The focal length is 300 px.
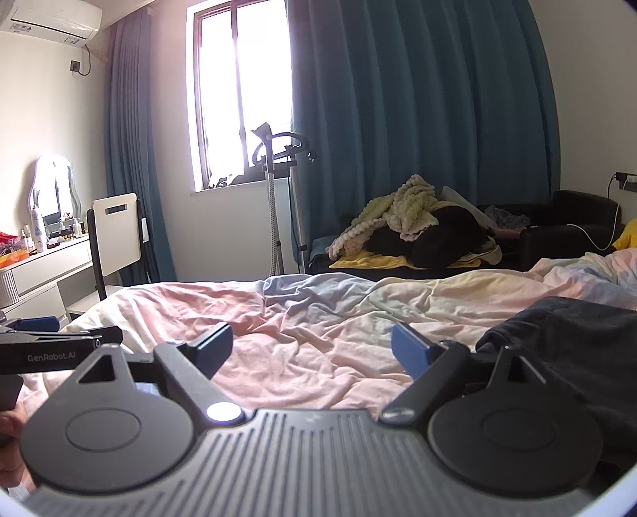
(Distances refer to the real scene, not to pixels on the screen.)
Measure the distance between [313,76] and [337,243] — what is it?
94.9 cm

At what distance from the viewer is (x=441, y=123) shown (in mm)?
1398

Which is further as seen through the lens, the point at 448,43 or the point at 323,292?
the point at 448,43

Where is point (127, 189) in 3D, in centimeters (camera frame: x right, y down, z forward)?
(-129.7, -46.2, 175.2)

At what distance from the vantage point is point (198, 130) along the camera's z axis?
5.748ft

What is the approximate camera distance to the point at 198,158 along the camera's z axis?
1.80m

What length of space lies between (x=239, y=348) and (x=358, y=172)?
1292 millimetres

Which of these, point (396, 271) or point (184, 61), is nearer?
point (396, 271)

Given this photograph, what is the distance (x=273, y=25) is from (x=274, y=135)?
36.98 inches

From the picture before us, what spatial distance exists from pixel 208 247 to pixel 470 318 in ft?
5.72

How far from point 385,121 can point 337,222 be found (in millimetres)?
626

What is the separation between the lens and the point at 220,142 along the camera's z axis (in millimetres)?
1798

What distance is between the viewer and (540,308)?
0.954 ft

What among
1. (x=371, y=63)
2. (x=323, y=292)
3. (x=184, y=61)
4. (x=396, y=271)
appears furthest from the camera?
(x=184, y=61)

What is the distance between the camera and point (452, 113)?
54.19 inches

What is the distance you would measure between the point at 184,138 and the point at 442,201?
160.0 cm

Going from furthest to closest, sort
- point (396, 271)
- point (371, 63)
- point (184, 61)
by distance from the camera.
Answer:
point (184, 61) > point (371, 63) > point (396, 271)

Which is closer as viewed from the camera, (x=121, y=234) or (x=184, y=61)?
(x=121, y=234)

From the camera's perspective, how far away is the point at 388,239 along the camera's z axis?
1.29 metres

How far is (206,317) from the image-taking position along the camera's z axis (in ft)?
1.82

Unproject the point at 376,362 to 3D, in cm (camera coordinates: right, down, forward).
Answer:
(9.1, 15.6, 41.1)

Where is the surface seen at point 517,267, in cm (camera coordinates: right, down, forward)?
(83.6, 4.7, 102.1)

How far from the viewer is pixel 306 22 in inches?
52.75
